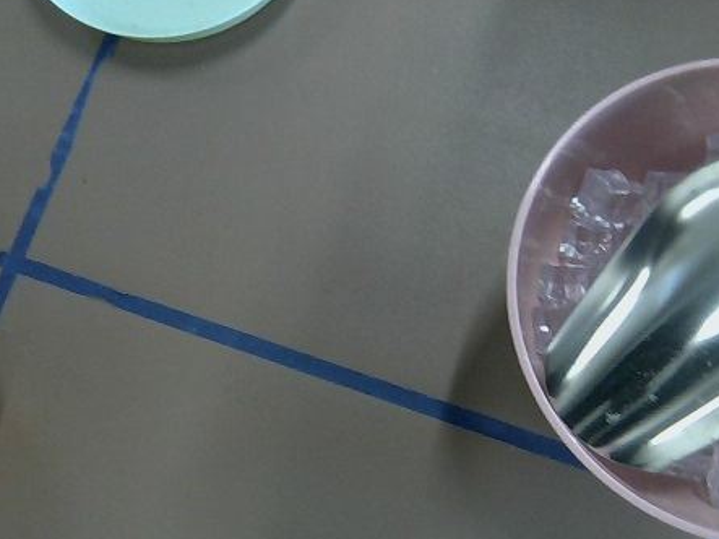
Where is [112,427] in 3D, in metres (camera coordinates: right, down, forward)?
(-0.133, 0.086, 0.402)

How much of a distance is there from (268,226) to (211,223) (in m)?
0.032

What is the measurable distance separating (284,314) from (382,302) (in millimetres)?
54

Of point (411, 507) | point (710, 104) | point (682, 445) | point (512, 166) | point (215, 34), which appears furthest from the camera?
point (215, 34)

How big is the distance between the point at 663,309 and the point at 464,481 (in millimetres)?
136

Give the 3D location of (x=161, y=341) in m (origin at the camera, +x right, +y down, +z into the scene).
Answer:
(-0.109, 0.040, 0.411)

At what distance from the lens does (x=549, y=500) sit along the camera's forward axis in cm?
37.7

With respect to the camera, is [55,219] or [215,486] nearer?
[215,486]

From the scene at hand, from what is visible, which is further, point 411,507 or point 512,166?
point 512,166

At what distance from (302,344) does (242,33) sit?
0.189m

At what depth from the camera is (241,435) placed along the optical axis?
0.397 m

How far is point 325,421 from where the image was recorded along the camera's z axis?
15.56 inches

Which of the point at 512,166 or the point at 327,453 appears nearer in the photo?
the point at 327,453

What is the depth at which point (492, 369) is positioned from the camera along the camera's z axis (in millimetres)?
394

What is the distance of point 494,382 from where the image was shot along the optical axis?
0.393 meters

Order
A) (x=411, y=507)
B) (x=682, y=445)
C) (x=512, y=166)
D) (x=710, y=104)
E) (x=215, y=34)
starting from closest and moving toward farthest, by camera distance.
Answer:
(x=682, y=445)
(x=710, y=104)
(x=411, y=507)
(x=512, y=166)
(x=215, y=34)

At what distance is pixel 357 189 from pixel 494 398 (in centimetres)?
13.8

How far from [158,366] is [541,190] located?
224 mm

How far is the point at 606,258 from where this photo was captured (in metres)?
0.365

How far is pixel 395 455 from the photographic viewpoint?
15.29 inches

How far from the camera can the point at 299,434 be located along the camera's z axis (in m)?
0.395

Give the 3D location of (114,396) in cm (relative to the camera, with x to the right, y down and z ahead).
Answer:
(-13.3, 6.9, 40.6)

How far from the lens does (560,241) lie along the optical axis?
1.195 feet
